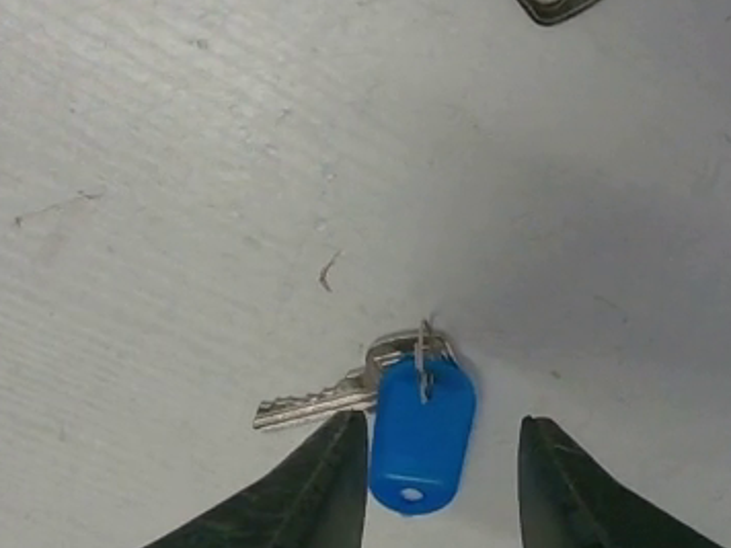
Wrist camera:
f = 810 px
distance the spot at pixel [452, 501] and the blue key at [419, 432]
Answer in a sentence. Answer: The spot at pixel [452, 501] and the blue key at [419, 432] sit about 2.8cm from each other.
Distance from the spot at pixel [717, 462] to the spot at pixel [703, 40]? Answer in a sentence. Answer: Measured in 3D, the distance from the spot at pixel [703, 40] to the spot at pixel [717, 462] is 10.1cm.
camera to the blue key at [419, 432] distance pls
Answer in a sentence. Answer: The blue key at [419, 432] lies at roughly 18.6cm from the camera.
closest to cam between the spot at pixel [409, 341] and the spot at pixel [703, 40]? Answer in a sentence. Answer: In the comparison between the spot at pixel [409, 341] and the spot at pixel [703, 40], the closer to the camera is the spot at pixel [703, 40].
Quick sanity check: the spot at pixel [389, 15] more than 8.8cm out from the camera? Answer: Yes.
